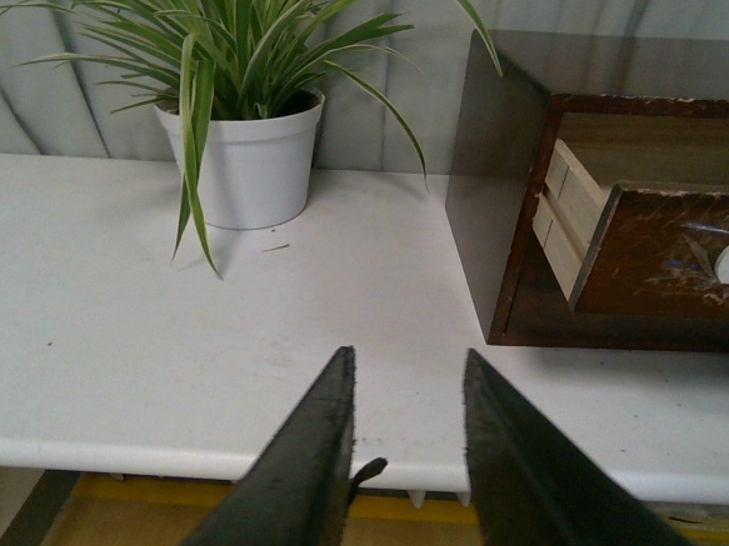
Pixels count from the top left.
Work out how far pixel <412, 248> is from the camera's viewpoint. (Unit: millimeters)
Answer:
557 mm.
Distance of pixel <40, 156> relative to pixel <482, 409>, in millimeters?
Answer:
821 mm.
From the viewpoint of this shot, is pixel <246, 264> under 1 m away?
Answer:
Yes.
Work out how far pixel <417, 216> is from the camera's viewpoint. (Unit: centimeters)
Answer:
61.9 cm.
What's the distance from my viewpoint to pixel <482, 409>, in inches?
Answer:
3.3 in.
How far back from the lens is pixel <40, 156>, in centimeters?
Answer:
71.3 cm.
